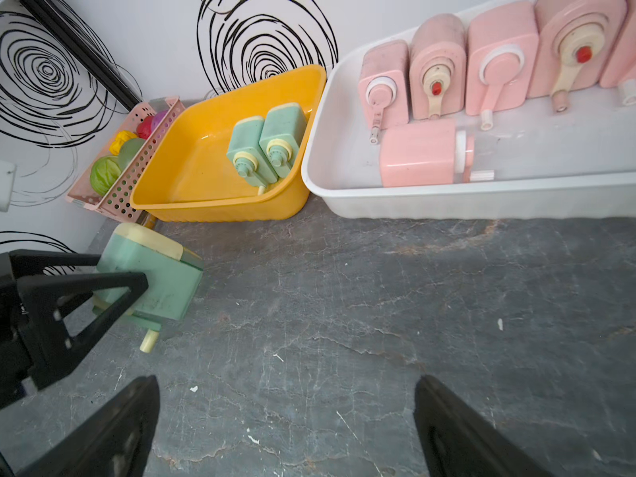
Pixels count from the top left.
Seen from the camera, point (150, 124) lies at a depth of 0.583 meters.
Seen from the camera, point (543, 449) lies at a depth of 0.201 meters.
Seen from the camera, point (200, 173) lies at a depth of 0.523 meters.
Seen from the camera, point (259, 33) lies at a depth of 0.511 meters.
